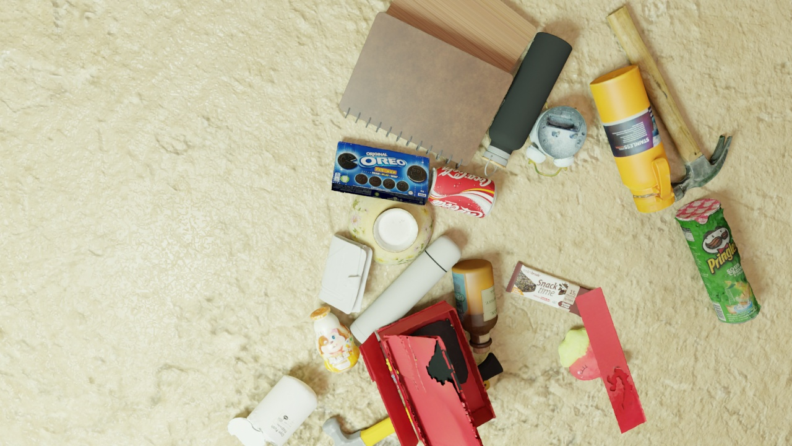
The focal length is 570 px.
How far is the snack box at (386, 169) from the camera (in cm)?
88.8
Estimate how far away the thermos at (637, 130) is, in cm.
91.5
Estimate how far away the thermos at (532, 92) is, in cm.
89.7
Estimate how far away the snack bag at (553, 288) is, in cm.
99.3
